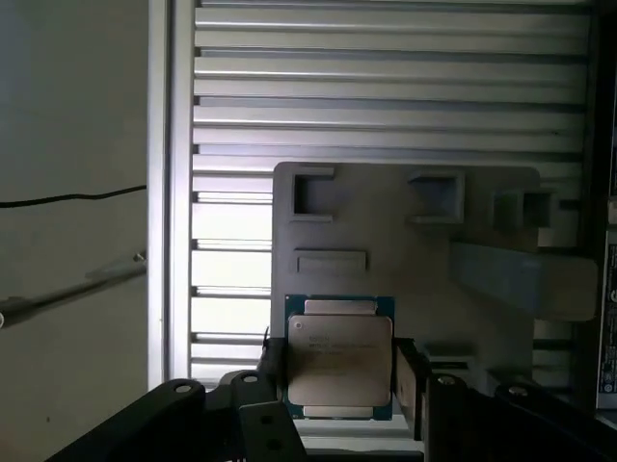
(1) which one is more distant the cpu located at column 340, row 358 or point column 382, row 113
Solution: Point column 382, row 113
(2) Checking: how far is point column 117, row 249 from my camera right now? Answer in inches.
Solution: Around 45.7 inches
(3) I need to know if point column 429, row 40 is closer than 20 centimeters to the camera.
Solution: Nope
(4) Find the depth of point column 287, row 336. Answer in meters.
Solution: Around 0.158 meters
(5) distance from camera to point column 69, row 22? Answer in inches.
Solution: Around 44.5 inches
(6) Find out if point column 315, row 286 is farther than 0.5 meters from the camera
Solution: Nope
